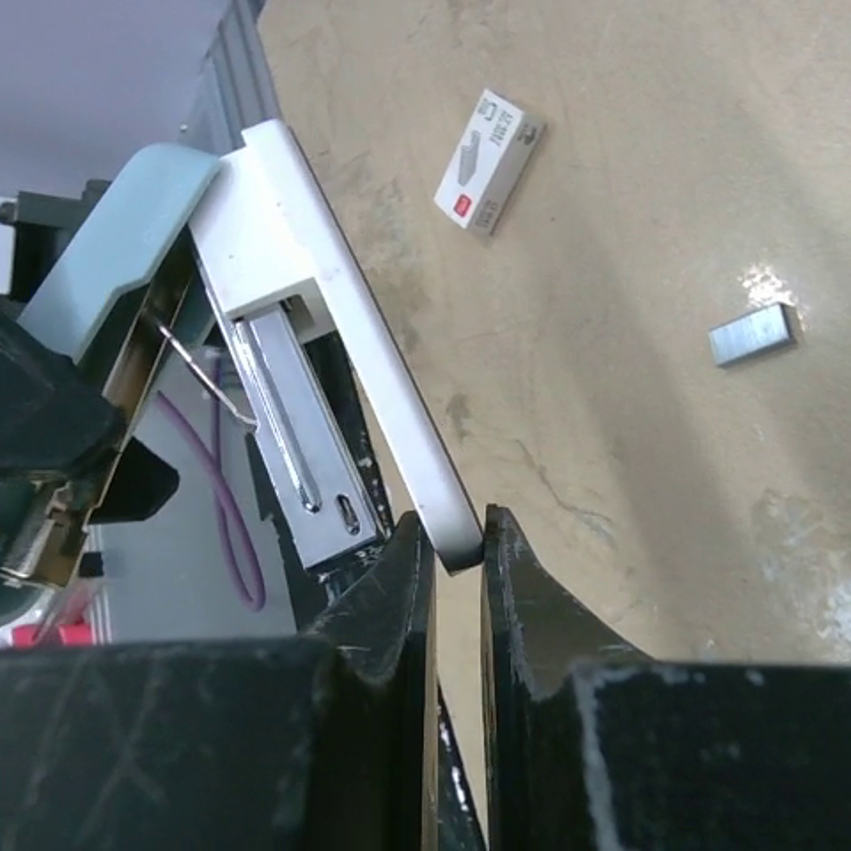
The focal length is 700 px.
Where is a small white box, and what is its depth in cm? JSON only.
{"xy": [500, 137], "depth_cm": 29.1}
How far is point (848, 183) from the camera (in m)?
0.20
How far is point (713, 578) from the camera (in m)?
0.23
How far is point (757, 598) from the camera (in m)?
0.21
